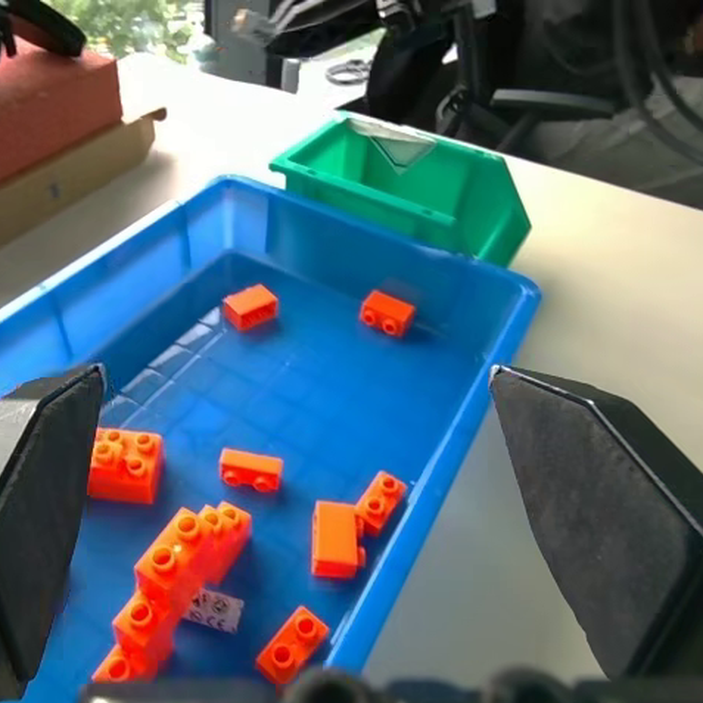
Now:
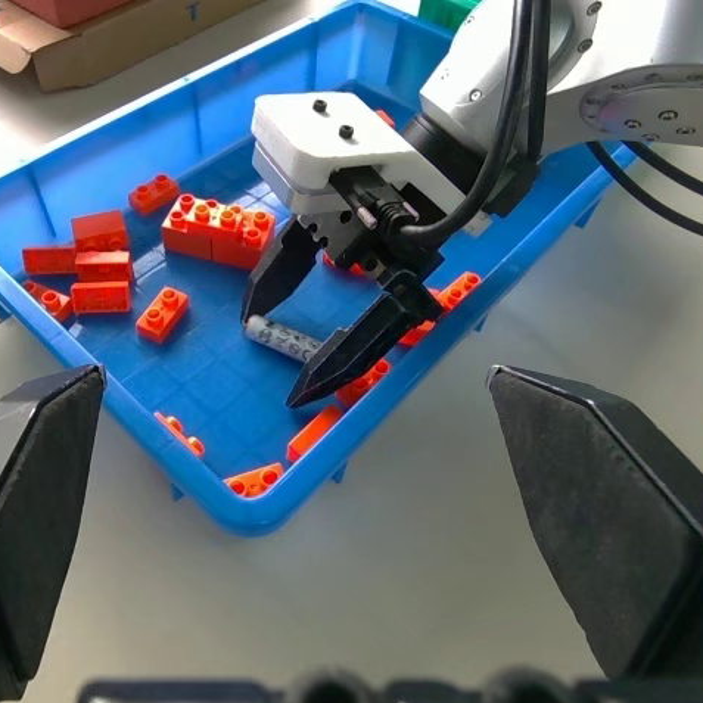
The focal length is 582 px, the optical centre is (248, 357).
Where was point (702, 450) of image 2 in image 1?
hidden
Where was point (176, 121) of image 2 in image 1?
[36, 333]
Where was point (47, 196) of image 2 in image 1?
out of view
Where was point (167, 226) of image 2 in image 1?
hidden
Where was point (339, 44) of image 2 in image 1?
[211, 220]
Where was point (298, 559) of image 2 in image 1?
out of view
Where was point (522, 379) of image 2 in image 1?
on the gripper
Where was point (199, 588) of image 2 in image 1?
out of view
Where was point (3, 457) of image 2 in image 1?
on the gripper
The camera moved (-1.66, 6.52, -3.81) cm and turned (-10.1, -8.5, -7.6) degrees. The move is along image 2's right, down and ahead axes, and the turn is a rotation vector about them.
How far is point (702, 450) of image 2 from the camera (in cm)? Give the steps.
In image 1: hidden, so can't triangulate
Depth ≈ 27.1 cm
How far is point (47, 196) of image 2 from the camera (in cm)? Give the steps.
In image 1: out of view, so can't triangulate
Depth ≈ 31.7 cm
